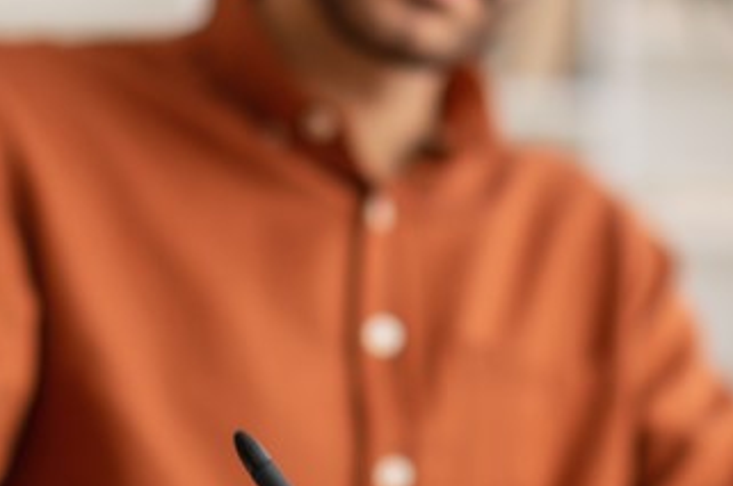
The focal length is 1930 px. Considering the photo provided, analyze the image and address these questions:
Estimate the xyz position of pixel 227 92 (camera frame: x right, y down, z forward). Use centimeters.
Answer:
(-11, -12, 158)

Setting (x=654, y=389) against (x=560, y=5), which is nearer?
(x=654, y=389)

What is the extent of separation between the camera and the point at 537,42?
10.7ft

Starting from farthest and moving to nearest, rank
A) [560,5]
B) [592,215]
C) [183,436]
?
1. [560,5]
2. [592,215]
3. [183,436]

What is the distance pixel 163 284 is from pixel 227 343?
7 cm

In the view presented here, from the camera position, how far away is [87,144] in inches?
60.0

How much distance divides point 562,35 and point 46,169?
191cm

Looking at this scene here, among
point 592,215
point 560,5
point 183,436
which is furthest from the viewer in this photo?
point 560,5

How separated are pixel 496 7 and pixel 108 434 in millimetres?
479

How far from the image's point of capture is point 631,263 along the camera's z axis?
1.69m

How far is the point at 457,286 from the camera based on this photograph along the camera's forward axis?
1586mm

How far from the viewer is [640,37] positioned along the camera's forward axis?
11.1 ft

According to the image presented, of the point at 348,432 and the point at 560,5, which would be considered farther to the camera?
the point at 560,5

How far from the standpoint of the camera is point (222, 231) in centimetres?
153

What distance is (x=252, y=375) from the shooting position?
4.83 feet

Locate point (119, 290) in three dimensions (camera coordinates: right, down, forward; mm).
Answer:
(-185, 36, 1477)

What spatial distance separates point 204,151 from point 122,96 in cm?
8

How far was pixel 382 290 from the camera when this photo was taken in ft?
5.04

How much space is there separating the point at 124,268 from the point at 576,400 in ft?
1.29

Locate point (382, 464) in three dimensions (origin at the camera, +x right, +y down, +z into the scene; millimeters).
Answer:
(12, 169, 1479)

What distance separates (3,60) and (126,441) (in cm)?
34

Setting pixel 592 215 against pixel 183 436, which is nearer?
pixel 183 436

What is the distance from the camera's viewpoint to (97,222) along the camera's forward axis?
1.49m
